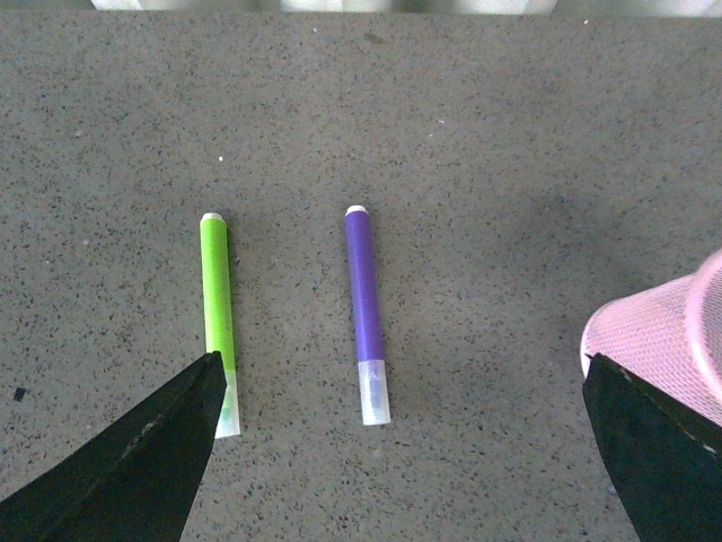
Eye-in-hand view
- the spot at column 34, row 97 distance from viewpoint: 31.4 cm
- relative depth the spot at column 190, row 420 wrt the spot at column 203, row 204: -21.0 cm
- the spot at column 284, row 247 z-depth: 28.6 cm
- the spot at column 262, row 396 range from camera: 25.6 cm
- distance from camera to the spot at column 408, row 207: 30.1 cm
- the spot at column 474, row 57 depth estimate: 34.6 cm
